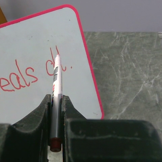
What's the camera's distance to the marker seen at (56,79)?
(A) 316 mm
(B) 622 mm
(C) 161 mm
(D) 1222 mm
(C)
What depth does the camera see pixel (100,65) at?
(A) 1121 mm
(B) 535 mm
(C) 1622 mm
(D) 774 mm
(B)
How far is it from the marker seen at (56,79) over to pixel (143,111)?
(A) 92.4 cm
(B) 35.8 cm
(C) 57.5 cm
(B)
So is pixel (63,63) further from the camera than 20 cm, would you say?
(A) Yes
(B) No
(A)
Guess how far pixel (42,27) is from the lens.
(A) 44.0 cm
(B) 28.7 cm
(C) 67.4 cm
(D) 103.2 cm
(B)
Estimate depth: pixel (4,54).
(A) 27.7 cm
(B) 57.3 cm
(A)
